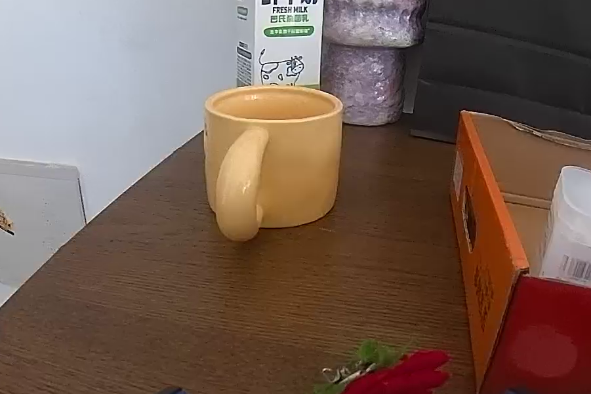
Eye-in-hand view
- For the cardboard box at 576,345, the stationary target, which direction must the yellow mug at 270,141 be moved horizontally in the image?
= right
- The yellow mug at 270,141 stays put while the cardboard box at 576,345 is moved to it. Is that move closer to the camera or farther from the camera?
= farther
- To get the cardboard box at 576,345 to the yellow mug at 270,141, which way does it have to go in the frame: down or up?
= up
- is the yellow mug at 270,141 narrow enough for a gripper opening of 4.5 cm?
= no
